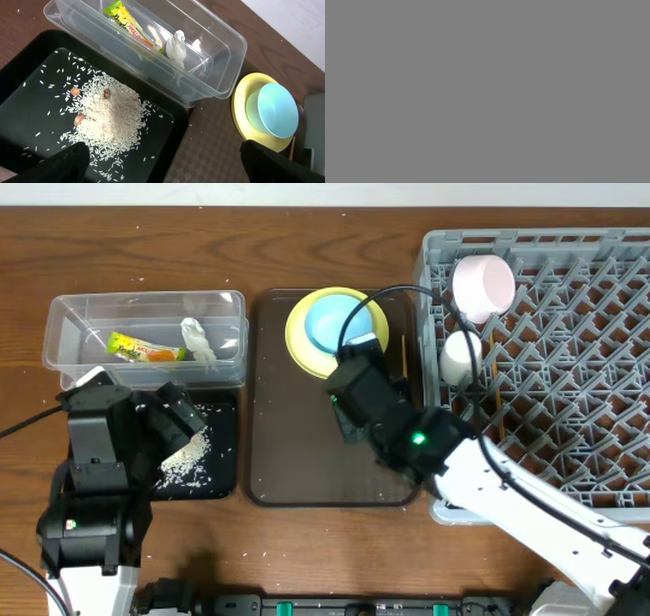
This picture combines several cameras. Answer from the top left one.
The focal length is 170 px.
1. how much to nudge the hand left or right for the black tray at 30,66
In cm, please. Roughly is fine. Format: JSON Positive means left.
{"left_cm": 21}
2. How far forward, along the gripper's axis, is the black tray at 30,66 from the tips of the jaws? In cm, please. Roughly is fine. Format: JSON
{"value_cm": 18}
